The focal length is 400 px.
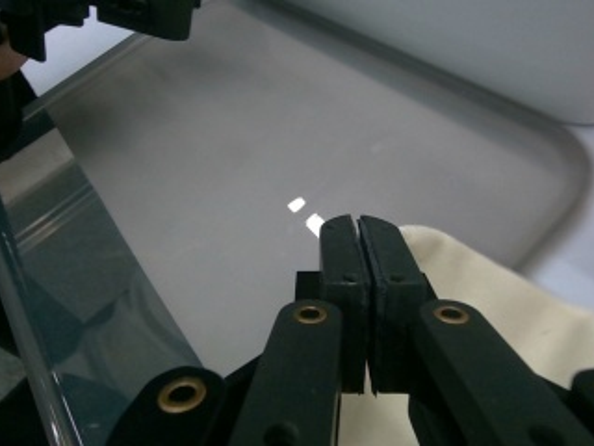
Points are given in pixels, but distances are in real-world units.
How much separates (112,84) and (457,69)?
23.2cm

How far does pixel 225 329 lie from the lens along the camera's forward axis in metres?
0.166

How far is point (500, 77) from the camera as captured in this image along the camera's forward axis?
0.582 feet

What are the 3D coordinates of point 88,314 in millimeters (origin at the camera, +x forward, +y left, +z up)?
(188, 95, -42)

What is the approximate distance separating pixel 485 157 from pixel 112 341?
0.598 ft

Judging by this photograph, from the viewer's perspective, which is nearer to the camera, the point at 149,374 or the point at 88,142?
the point at 149,374

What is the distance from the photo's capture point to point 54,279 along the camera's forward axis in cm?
20.5

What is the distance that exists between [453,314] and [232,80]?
0.225 metres

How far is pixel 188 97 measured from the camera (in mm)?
259

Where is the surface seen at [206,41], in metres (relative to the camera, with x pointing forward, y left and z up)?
(0.290, 0.064, 0.129)

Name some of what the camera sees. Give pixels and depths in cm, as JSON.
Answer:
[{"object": "white divided organizer", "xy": [529, 45], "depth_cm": 15.4}, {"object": "cream cloth", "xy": [524, 316], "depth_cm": 13.6}, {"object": "shiny metal tray", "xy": [208, 140], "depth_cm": 23.2}]

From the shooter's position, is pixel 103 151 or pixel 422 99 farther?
pixel 103 151

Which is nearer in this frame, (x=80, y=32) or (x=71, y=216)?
(x=71, y=216)

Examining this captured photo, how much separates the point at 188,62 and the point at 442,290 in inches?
9.11

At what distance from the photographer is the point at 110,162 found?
24.4 centimetres

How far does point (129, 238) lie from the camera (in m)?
0.207

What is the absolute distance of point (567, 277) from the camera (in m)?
0.140

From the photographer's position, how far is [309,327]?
6.7 centimetres
